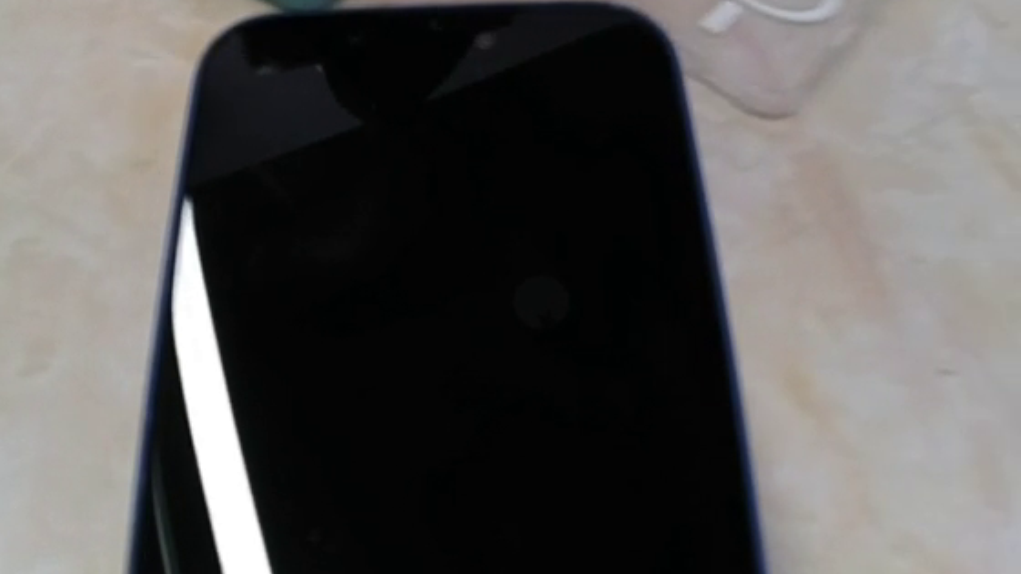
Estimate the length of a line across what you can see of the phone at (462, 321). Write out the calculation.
Physical size ≈ 6.8 cm
Endpoints: (157, 321), (724, 321)
Size in the image = 724 − 157 = 567 px
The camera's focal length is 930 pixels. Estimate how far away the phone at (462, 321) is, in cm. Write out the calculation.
Depth = focal length × physical size / size in the image = 930 × 6.8 / 567 = 11.2 cm
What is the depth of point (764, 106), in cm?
27.5
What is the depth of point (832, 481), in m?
0.200
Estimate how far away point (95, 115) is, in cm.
22.8
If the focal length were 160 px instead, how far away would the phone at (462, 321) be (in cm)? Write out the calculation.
Depth = focal length × physical size / size in the image = 160 × 6.8 / 567 = 1.9 cm
